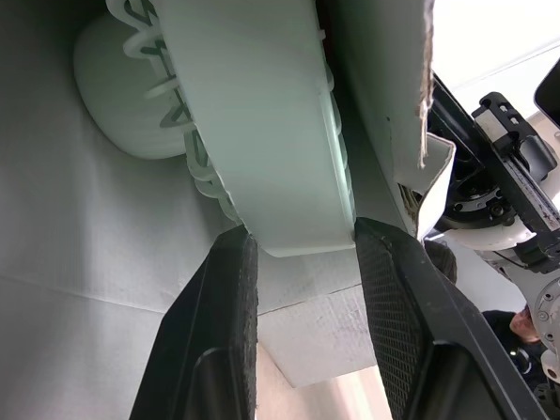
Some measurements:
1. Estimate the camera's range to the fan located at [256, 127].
7.0cm.
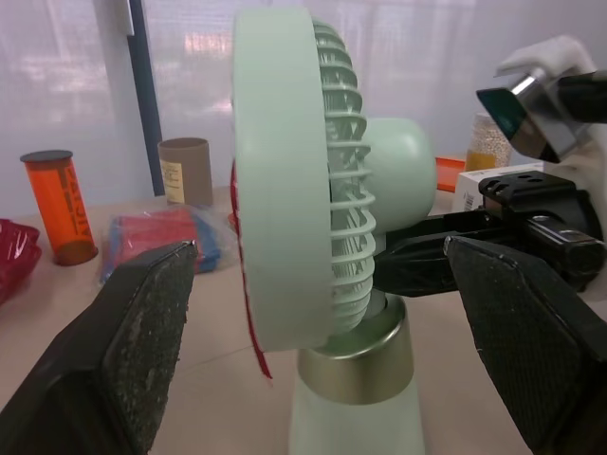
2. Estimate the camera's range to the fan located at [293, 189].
9.6cm.
